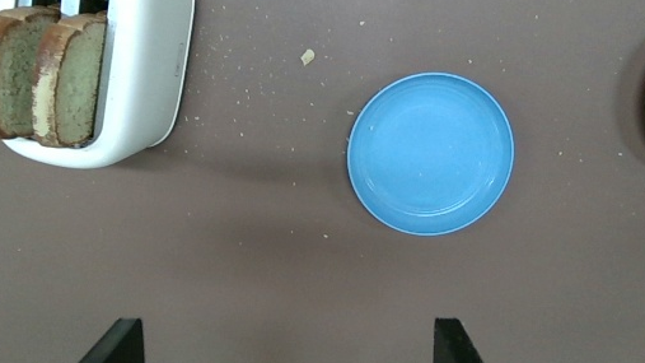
Compute the distance between the fingertips and the brown-crusted bread slice near column 4, row 43.
333 mm

